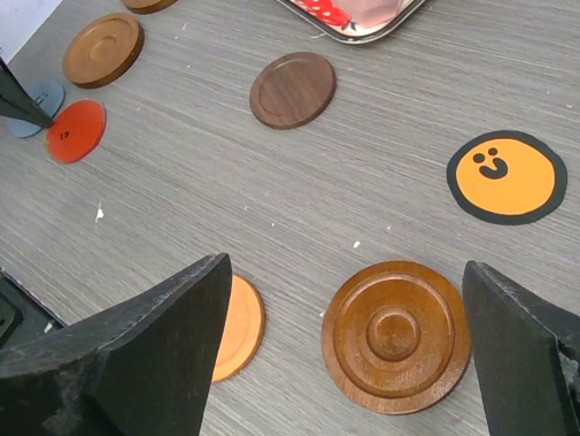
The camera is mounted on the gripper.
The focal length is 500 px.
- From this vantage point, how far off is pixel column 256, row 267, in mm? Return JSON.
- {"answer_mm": 430}
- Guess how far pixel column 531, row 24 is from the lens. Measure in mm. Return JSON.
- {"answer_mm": 418}
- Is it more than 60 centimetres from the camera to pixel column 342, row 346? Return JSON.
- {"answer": false}
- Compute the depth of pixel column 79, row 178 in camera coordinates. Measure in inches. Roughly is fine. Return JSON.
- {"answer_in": 22}
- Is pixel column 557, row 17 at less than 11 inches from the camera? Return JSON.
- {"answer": false}
